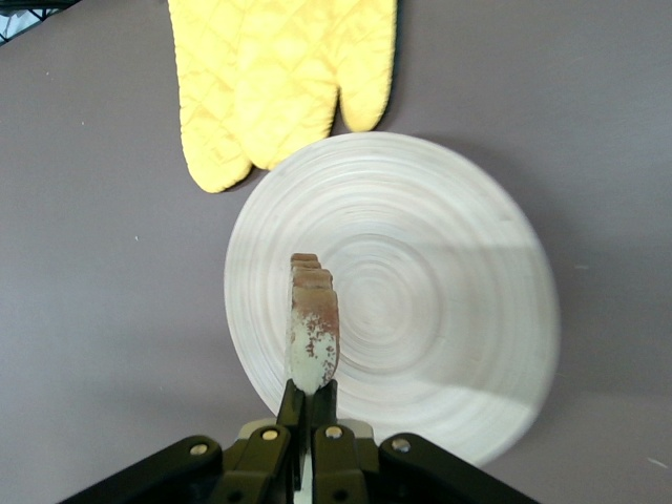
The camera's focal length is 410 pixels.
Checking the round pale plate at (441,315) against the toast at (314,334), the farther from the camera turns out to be the round pale plate.
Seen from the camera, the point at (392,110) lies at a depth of 35.5 centimetres.
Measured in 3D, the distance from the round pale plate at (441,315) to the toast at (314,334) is 21.2 centimetres.
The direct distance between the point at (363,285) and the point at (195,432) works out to 33.2 centimetres.
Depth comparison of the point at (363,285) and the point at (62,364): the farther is the point at (62,364).
